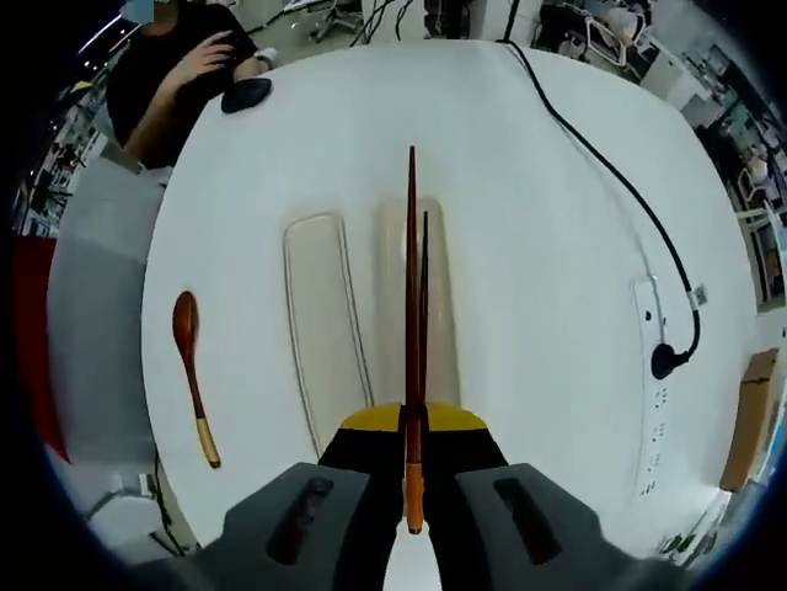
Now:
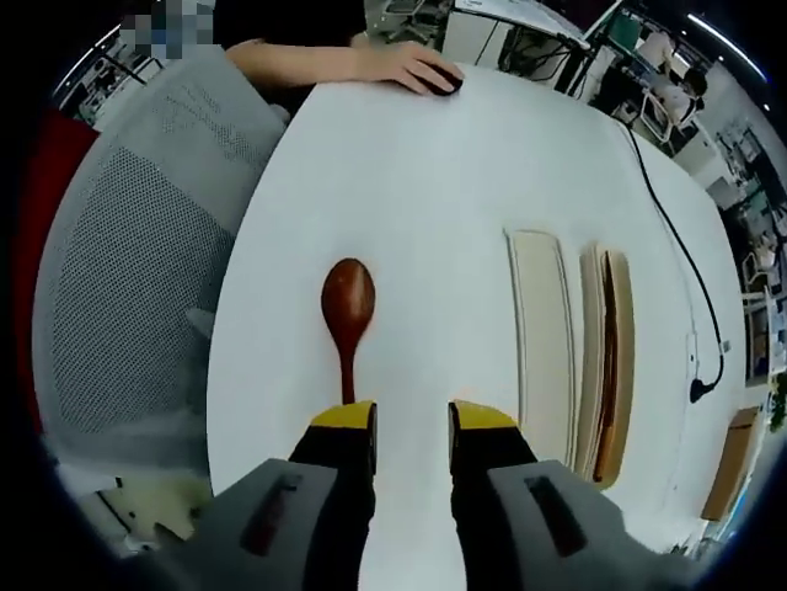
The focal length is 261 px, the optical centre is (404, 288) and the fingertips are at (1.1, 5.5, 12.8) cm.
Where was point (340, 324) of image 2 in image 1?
[181, 342]
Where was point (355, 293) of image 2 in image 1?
[185, 317]
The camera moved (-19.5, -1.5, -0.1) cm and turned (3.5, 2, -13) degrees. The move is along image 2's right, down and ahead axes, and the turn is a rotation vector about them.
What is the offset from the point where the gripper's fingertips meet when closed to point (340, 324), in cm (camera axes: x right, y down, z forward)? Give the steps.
Match in image 1: (181, 342)
Lens distortion: too large to triangulate
Estimated depth ~ 17.8 cm
Right of the camera = (x - centre x) * depth / focal length = (340 - 404) * 17.8 / 261 = -4.4 cm
Down from the camera = (y - centre y) * depth / focal length = (324 - 288) * 17.8 / 261 = 2.5 cm
Offset = (right, down, depth) - fingertips = (-4.4, 2.5, 17.8) - (1.1, 5.5, 12.8) = (-5.5, -3.0, 5.0) cm
If I closed now, would that point be between the fingertips? no
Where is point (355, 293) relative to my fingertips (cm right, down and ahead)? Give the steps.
Match in image 1: (185, 317)
Lens distortion: too large to triangulate
Estimated depth ~ 18.4 cm
Right of the camera = (x - centre x) * depth / focal length = (355 - 404) * 18.4 / 261 = -3.5 cm
Down from the camera = (y - centre y) * depth / focal length = (293 - 288) * 18.4 / 261 = 0.4 cm
Offset = (right, down, depth) - fingertips = (-3.5, 0.4, 18.4) - (1.1, 5.5, 12.8) = (-4.6, -5.1, 5.6) cm
If I closed now, would that point be between the fingertips? no
